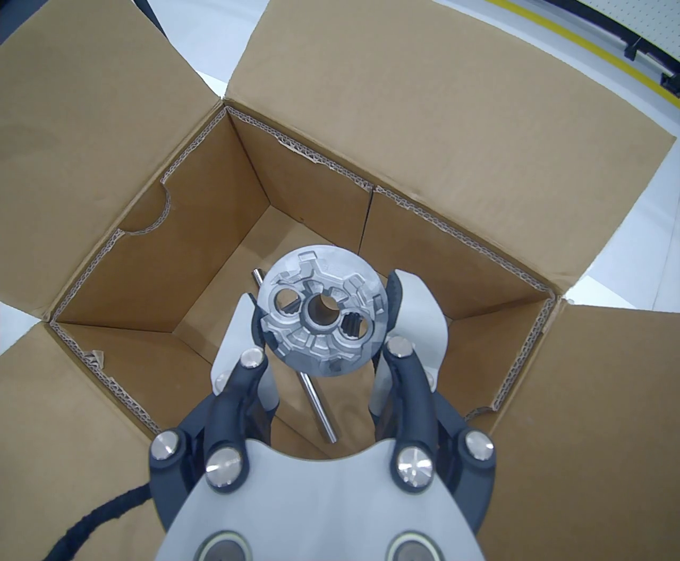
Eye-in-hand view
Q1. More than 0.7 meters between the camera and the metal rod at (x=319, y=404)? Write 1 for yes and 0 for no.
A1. 0

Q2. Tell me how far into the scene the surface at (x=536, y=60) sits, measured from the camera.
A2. 0.147 meters.

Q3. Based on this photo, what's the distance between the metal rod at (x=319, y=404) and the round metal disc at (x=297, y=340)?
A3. 0.218 meters.

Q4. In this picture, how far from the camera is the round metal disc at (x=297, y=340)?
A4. 0.108 meters.

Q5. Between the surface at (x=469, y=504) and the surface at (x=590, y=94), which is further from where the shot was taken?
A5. The surface at (x=590, y=94).

